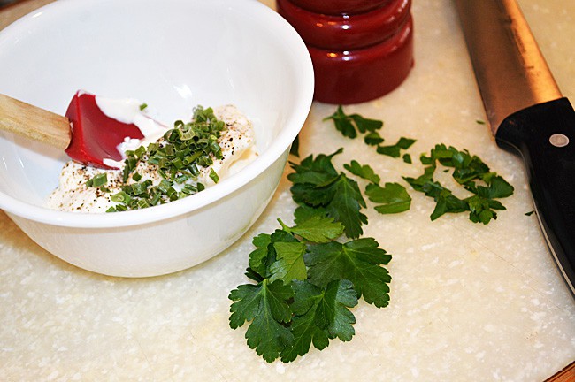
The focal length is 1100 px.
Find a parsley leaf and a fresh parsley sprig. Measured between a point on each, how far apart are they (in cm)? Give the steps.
Parsley leaf: pixel (329, 192), depth ~ 57.3 cm
Fresh parsley sprig: pixel (312, 266), depth ~ 53.7 cm
Gap across the image ~ 3.7 cm
Depth gap = 57.3 - 53.7 = 3.6 cm
Straight-line distance = sqrt(gap across the image**2 + depth gap**2) = sqrt(3.7**2 + 3.6**2) = 5.2 cm
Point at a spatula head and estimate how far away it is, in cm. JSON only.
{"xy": [95, 133], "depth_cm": 57.7}
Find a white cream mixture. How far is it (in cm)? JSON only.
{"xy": [125, 112], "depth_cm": 59.7}
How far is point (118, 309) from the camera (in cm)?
54.5
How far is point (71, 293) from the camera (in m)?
0.55
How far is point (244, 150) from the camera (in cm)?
56.8
